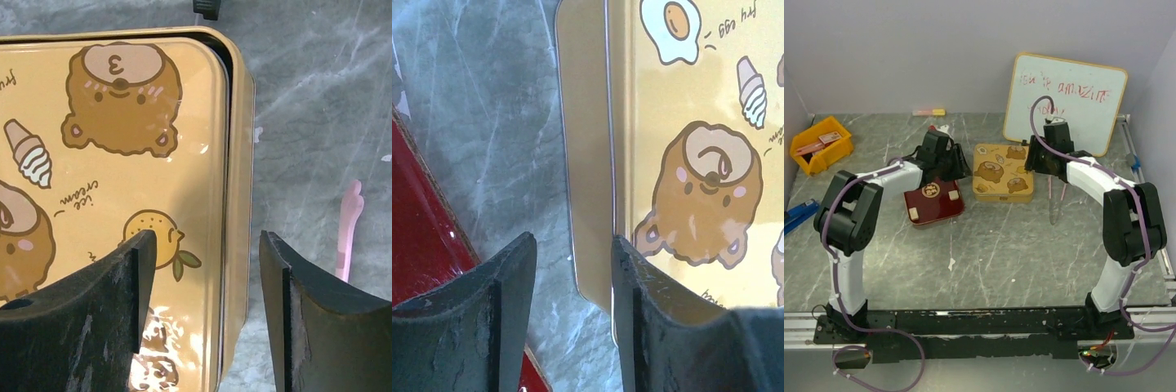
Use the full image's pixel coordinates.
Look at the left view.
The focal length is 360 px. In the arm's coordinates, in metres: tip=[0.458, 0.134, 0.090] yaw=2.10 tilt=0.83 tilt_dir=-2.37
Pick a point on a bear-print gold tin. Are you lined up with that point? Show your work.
Bear-print gold tin: pixel (72, 163)
Spot straight below the gripper: (213, 235)
Error right in the image ≈ -0.073 m
Error up in the image ≈ 0.031 m
Image right, in the arm's axes = (cos(yaw), sin(yaw)) = (cos(2.10), sin(2.10)) = (-0.505, 0.863)
Image up, in the arm's axes = (-sin(yaw), cos(yaw)) = (-0.863, -0.505)
Move = error right × image right + error up × image up = -0.073 × (-0.505, 0.863) + 0.031 × (-0.863, -0.505) = (0.010, -0.079) m
Goal = tip + move = (0.458, 0.134) + (0.010, -0.079) = (0.468, 0.055) m
Distance to move = √(0.010² + (-0.079)²) = 0.080 m
Lined up (within 0.02 m)? 0.080 ≥ 0.02, so no
